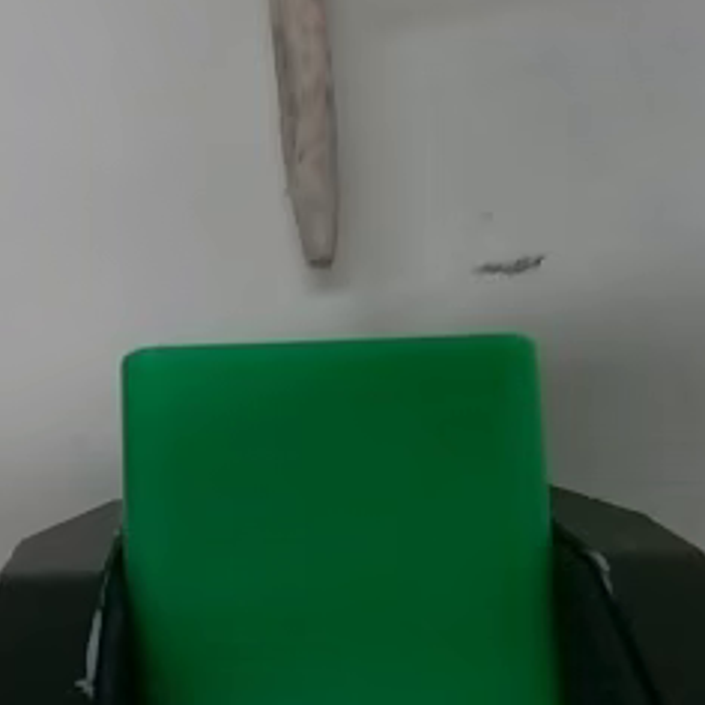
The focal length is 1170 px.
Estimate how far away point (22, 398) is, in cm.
10.8
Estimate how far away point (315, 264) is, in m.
0.106
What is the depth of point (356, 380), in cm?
8.0
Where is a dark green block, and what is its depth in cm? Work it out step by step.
Position in the image: (336, 497)
Edges: (126, 565), (547, 550)
Size in the image = √((547 − 126)² + (565 − 550)²) = 421 px
True size ≈ 2.8 cm
Distance from the camera = focal length × true size / size in the image = 1170 × 2.8 / 421 = 7.8 cm
